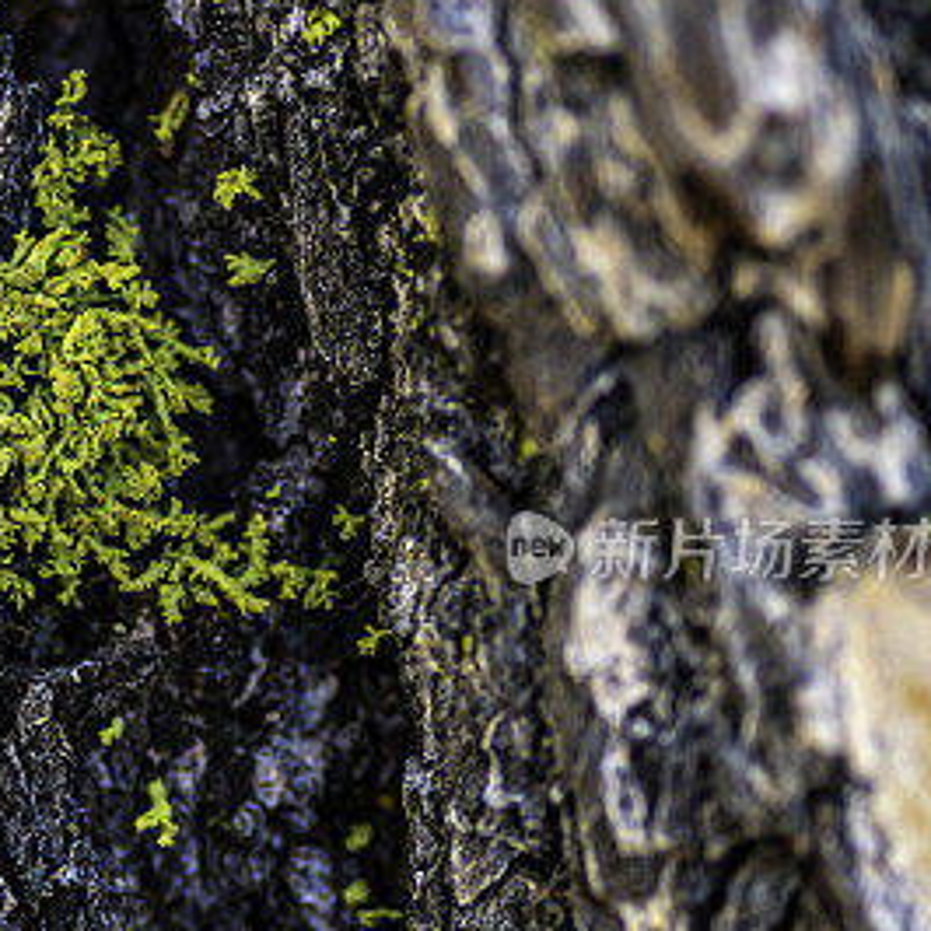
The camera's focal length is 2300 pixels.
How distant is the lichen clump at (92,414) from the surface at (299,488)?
2.1 cm.

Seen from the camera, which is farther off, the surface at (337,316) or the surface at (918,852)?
The surface at (337,316).

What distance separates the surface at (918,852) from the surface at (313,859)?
6.4 cm.

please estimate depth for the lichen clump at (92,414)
21.1 cm.

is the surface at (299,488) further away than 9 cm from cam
Yes.

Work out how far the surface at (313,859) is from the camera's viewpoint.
22.3 cm.

